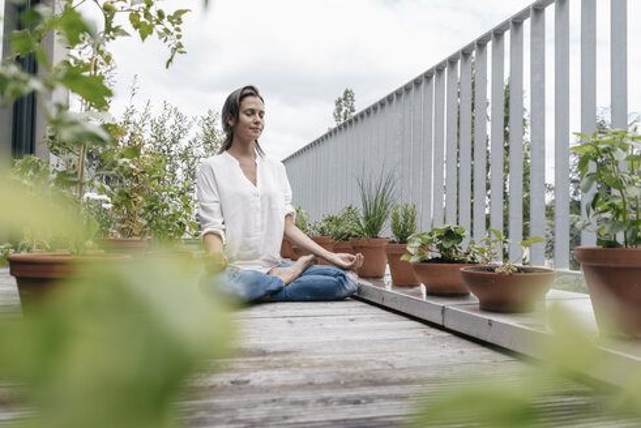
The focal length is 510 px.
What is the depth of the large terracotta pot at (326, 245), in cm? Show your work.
Endpoints: (322, 235), (322, 265)
Real span ~ 21.9 cm
Span in pixels = 265 - 235 = 30 px
Distance from the camera = focal length * real span / span in pixels = 510 * 21.9 / 30 = 372.3 cm
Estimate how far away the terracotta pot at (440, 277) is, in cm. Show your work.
Endpoints: (411, 263), (470, 265)
Real span ~ 25.7 cm
Span in pixels = sqrt((470 - 411)**2 + (265 - 263)**2) = 59 px
Distance from the camera = focal length * real span / span in pixels = 510 * 25.7 / 59 = 222.2 cm
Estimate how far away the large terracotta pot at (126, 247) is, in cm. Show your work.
Endpoints: (97, 243), (149, 243)
Real span ~ 24.6 cm
Span in pixels = 149 - 97 = 52 px
Distance from the camera = focal length * real span / span in pixels = 510 * 24.6 / 52 = 241.3 cm
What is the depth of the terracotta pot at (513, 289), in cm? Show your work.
Endpoints: (460, 273), (554, 278)
Real span ~ 32.6 cm
Span in pixels = sqrt((554 - 460)**2 + (278 - 273)**2) = 94 px
Distance from the camera = focal length * real span / span in pixels = 510 * 32.6 / 94 = 176.9 cm
